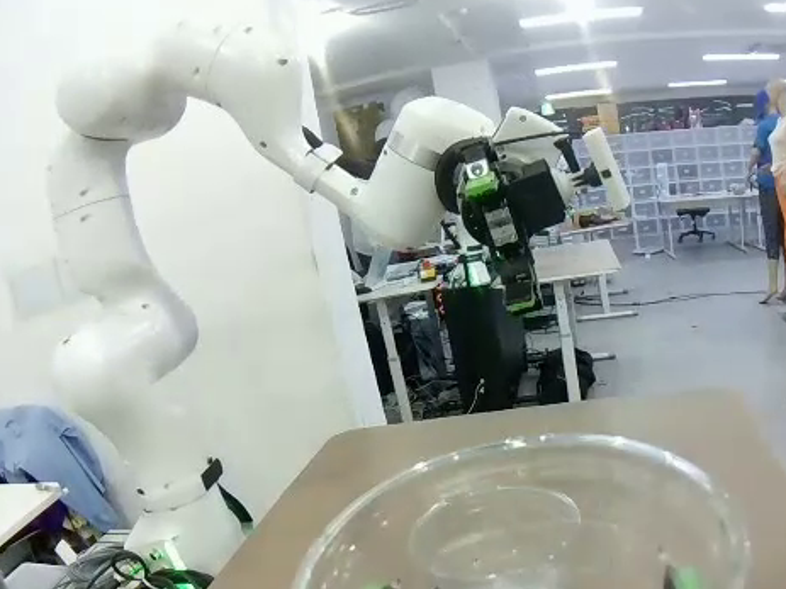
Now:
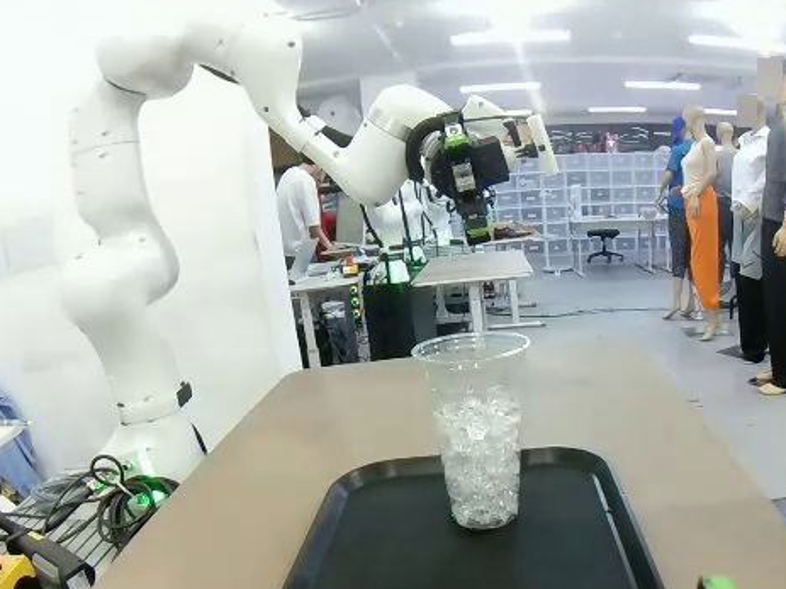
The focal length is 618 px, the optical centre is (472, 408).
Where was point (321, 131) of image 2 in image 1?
[335, 163]
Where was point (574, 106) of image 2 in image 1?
[653, 82]
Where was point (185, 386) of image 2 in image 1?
[214, 462]
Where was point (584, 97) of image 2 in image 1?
[663, 73]
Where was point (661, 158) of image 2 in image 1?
[746, 132]
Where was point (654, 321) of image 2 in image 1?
[750, 306]
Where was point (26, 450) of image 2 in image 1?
[96, 480]
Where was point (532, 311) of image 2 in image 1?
[623, 299]
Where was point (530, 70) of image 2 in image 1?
[603, 50]
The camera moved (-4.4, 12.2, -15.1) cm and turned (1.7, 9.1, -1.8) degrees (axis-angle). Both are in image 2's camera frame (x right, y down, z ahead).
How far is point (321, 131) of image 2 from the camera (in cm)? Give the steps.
Match in image 1: (335, 163)
Lens distortion: too large to triangulate
Depth: about 79.5 cm
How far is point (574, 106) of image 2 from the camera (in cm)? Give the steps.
Match in image 1: (653, 82)
Lens distortion: too large to triangulate
Depth: about 538.3 cm
